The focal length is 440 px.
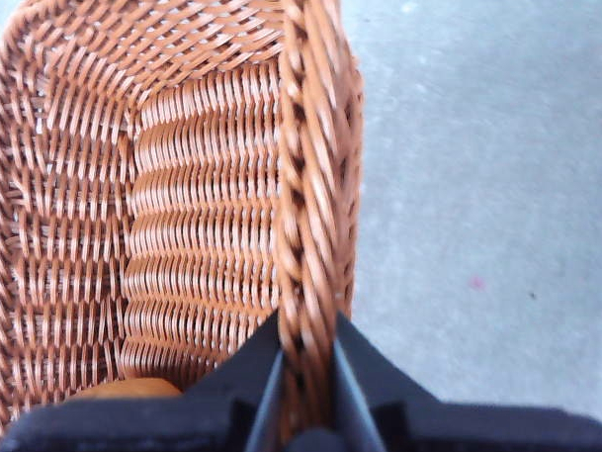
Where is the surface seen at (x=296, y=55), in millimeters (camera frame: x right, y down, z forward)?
(-1, -38, 99)

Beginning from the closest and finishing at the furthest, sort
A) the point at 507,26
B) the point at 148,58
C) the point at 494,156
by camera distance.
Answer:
the point at 148,58 → the point at 494,156 → the point at 507,26

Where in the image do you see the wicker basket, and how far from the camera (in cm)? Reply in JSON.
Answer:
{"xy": [185, 189], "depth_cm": 19.8}

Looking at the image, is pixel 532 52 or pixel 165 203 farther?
pixel 532 52

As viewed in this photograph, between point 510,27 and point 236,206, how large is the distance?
0.314m

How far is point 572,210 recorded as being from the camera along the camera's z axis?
30.8cm

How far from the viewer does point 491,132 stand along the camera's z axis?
348mm

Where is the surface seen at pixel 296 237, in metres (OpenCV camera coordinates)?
(-0.001, 0.003, 0.096)

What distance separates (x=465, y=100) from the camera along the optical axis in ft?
1.197

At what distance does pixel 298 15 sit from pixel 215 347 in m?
0.126

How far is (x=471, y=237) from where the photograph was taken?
13.13 inches

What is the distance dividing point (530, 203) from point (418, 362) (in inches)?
5.59

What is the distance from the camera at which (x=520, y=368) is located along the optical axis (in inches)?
11.70

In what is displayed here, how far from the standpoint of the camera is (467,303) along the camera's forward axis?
323 millimetres

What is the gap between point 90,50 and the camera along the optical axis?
0.660 ft

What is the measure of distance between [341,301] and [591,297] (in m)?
0.260

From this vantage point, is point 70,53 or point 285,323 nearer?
point 285,323

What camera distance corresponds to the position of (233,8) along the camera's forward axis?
0.167 m
